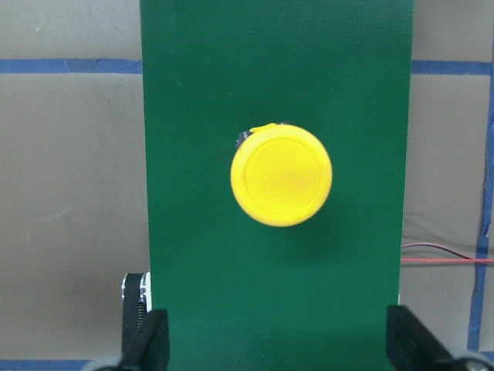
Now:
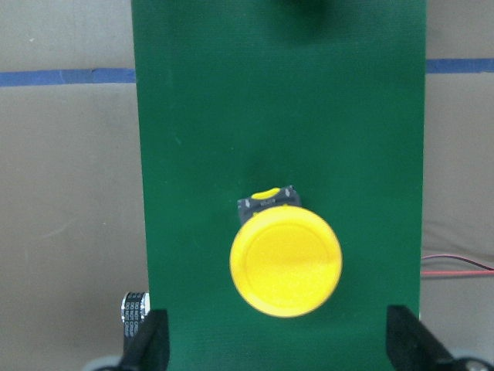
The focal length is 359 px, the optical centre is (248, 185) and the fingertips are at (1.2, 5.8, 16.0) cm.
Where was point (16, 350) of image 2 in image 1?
[16, 329]
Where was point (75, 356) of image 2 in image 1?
[74, 334]
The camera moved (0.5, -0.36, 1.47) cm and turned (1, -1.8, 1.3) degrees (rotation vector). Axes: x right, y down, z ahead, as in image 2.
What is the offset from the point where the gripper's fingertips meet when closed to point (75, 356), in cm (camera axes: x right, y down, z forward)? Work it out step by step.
In image 1: (74, 334)
Lens distortion: small
Corrected for the turn = (74, 334) rotated by (-1, 1.8, -1.3) degrees = (90, 343)
Shift in x = 90 − 75 = 15 px
Pixels from centre = 90 − 248 = -158 px
Depth = (focal length × move right − pixels from centre × move ahead) ÷ shift = (359 × 0.5 − (-158) × 1.47) ÷ 15 = (179.5 − (-232.26)) ÷ 15 = 411.76 ÷ 15 = 27.5 cm
Right of the camera = (x − centre x) × depth ÷ focal length = (75 − 248) × 27.5 ÷ 359 = -13.3 cm
Down from the camera = (y − centre y) × depth ÷ focal length = (356 − 185) × 27.5 ÷ 359 = 13.1 cm
Offset = (right, down, depth) − fingertips = (-13.3, 13.1, 27.5) − (1.2, 5.8, 16.0) = (-14.5, 7.3, 11.5) cm
If I closed now, would that point be between the fingertips? no
